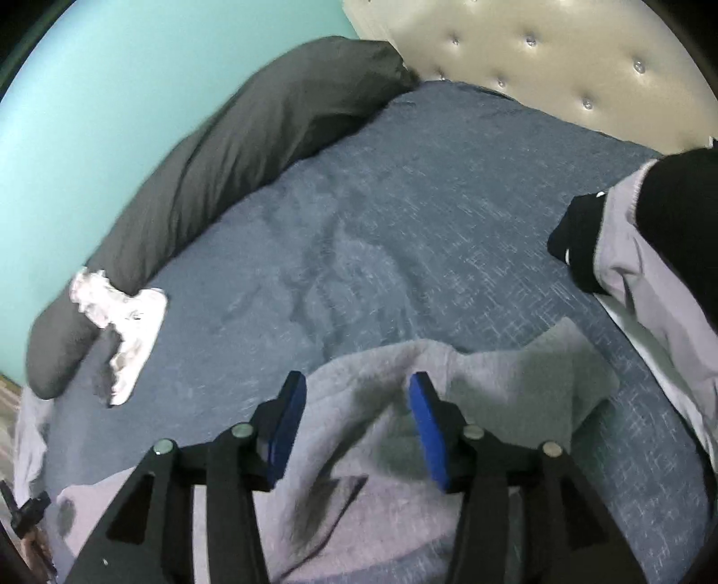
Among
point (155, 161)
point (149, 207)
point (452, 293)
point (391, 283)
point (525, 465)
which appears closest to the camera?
point (525, 465)

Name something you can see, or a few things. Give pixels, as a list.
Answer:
- tufted cream headboard (538,50)

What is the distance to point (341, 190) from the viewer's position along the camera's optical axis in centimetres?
41.5

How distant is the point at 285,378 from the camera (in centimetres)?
26.4

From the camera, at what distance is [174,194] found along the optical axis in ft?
1.637

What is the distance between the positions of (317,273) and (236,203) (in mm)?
392

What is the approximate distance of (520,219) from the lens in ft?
0.807

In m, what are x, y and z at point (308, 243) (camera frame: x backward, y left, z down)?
(-0.370, 0.069, -0.092)

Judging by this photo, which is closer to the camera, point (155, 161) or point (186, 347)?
point (186, 347)

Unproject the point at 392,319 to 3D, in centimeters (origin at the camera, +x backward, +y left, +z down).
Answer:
(-25.2, -3.1, 0.9)

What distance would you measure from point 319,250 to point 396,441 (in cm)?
26.2

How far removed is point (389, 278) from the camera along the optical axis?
0.919 feet

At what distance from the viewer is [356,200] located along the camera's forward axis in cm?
38.4

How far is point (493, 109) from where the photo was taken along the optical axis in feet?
1.183

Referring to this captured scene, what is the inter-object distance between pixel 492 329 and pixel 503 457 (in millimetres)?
155

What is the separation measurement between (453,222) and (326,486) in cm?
27.9

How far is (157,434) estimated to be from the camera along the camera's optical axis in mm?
292

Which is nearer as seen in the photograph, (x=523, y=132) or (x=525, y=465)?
(x=525, y=465)
